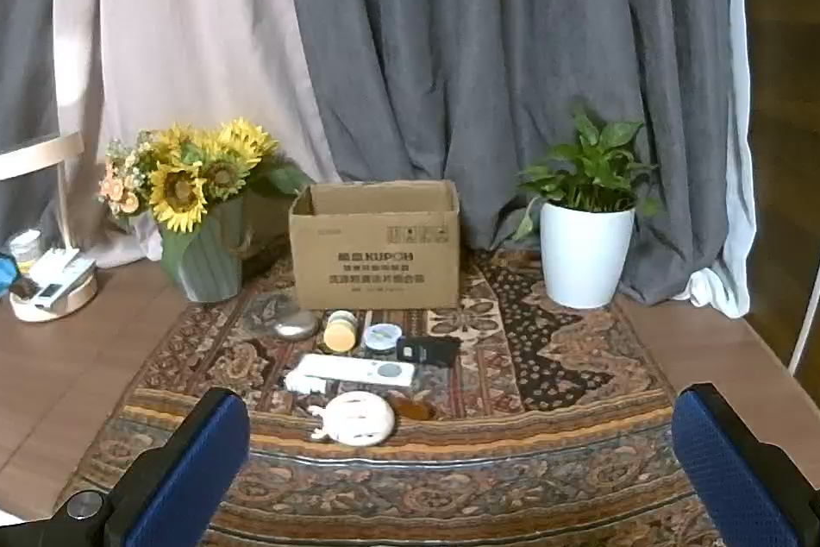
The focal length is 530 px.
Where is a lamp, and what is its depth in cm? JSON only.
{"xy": [45, 154], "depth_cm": 61.7}
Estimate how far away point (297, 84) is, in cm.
84.9
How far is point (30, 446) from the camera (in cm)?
43.0
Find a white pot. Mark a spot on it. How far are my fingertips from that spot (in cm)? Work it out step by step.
Where the fingertips would meet: pixel (461, 385), depth ≈ 12.9 cm
White pot: pixel (581, 247), depth ≈ 71.8 cm
Ahead = object depth - fingertip depth = 71.8 - 12.9 = 58.9 cm
Right of the fingertips ≈ 17.0 cm
Down from the fingertips ≈ -2.5 cm
Straight-line distance = sqrt(ahead^2 + right^2 + down^2) = sqrt(58.9^2 + 17.0^2 + (-2.5)^2) = 61.4 cm
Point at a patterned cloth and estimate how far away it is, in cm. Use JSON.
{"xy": [543, 507], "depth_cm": 42.6}
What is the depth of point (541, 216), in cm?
74.8
